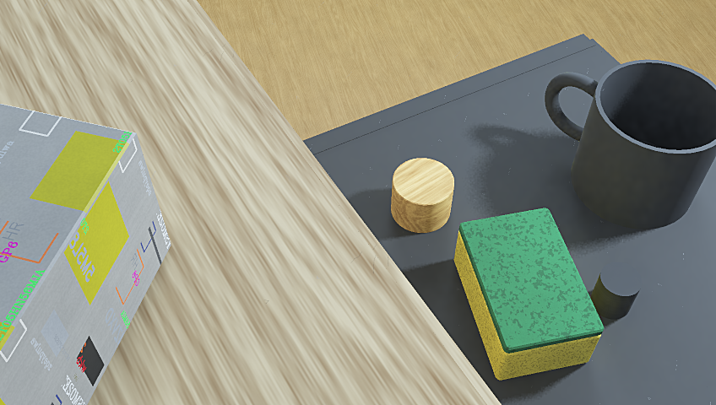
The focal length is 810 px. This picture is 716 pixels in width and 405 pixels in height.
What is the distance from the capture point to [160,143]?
0.336 m

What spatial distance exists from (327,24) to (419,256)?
2141 mm

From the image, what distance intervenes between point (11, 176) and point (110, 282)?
4.5 cm

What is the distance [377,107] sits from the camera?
235.6cm

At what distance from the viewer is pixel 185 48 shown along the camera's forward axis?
0.374 metres

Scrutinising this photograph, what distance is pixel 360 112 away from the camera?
2.343 meters

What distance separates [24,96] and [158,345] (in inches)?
5.71

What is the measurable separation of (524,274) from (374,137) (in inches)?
7.06

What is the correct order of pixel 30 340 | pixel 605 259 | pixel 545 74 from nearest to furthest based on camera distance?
pixel 30 340 < pixel 605 259 < pixel 545 74

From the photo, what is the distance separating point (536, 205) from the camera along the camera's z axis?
0.570 metres

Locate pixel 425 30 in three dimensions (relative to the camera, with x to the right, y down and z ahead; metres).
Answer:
(0.214, -0.549, 2.573)

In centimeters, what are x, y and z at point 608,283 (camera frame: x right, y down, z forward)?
(15.4, 5.0, 49.7)

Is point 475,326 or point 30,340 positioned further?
point 475,326

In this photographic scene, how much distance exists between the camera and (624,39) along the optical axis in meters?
2.547

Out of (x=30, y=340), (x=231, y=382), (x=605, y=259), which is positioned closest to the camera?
(x=30, y=340)

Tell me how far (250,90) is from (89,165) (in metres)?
0.122

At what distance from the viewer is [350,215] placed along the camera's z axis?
1.025ft

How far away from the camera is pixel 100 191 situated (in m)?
0.241

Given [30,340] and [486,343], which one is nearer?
[30,340]

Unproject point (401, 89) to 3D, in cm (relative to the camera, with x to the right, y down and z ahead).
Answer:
(13.0, -33.9, 240.5)

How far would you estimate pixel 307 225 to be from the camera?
309mm

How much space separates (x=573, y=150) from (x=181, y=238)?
379 millimetres
